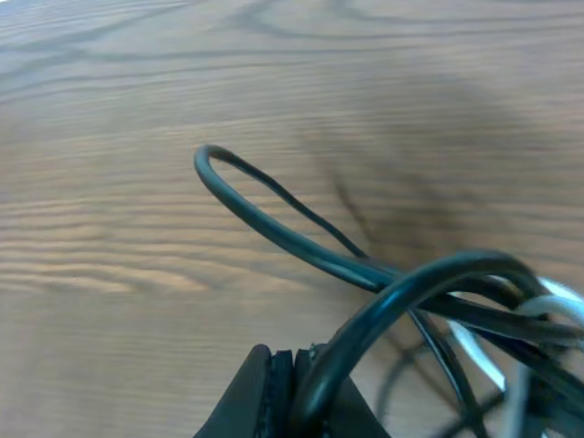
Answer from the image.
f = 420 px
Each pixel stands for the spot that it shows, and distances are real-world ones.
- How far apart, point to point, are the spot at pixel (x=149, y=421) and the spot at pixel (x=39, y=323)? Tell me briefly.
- Roughly 122 mm.
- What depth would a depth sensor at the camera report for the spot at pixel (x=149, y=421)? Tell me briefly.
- Somewhere near 271 mm.
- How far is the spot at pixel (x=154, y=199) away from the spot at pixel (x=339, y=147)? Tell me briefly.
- Estimated: 151 mm.
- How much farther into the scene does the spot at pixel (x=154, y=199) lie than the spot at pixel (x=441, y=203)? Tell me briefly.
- Just about 57 mm.
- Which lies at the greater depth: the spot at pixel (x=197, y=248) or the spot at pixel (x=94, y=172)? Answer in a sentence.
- I think the spot at pixel (x=94, y=172).
